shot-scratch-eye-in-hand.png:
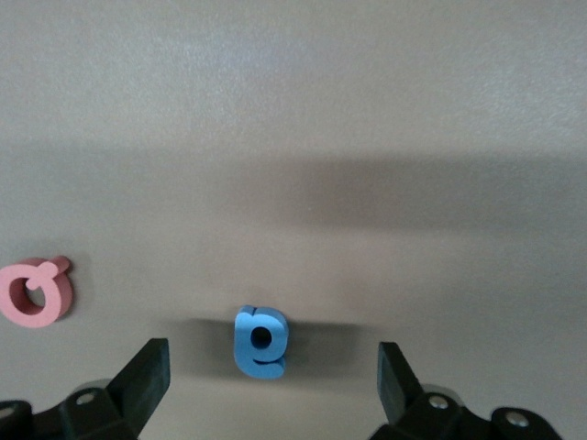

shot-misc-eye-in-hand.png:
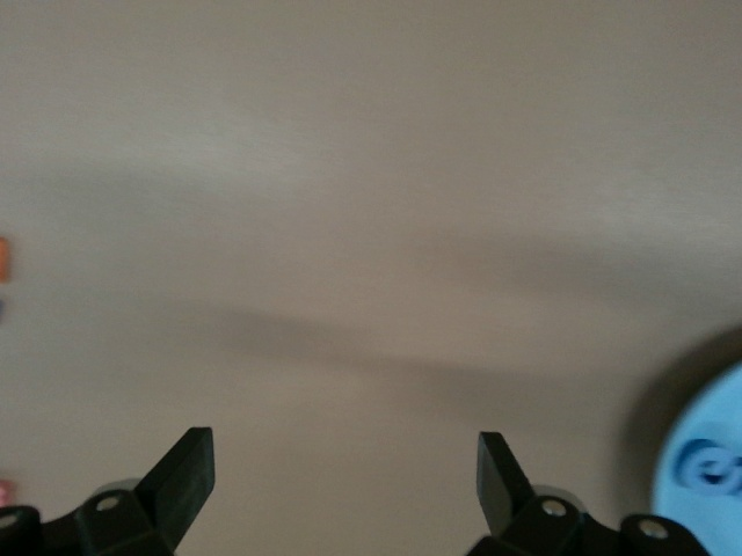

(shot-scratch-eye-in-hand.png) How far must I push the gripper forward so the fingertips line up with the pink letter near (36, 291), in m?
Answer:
0.007 metres along the approach axis.
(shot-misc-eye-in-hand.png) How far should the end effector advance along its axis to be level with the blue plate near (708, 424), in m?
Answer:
That'd be 0.095 metres.
